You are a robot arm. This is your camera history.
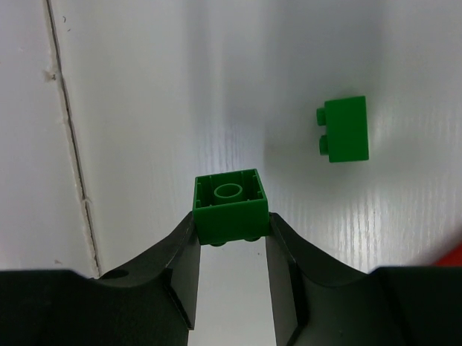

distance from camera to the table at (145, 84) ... 0.207 m
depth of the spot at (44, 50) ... 0.224 m
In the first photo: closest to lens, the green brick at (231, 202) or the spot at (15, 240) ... The green brick at (231, 202)
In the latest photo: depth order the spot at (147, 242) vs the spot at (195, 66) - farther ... The spot at (147, 242)
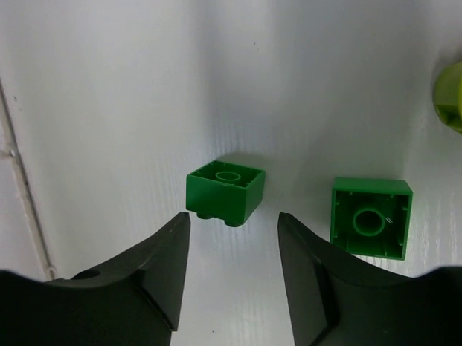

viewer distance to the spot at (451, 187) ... 0.129 m
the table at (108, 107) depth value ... 0.189 m
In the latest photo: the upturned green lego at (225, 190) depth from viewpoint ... 0.138 m
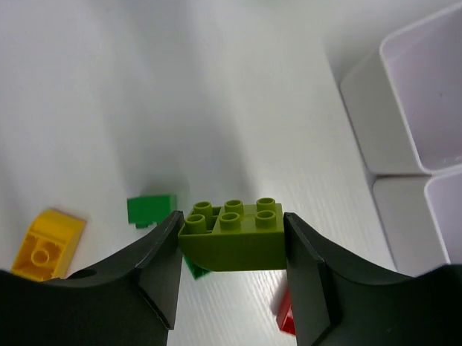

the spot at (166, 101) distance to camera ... 0.249 m
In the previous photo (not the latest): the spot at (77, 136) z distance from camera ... 0.204 m
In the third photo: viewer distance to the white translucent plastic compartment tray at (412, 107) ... 0.244 m
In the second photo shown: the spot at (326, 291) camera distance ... 0.070 m
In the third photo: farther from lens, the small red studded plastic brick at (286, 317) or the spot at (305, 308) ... The small red studded plastic brick at (286, 317)
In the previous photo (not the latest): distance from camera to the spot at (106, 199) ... 0.209 m
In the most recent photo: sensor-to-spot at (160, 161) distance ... 0.247 m
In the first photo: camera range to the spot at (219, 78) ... 0.189 m
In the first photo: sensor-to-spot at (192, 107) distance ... 0.199 m
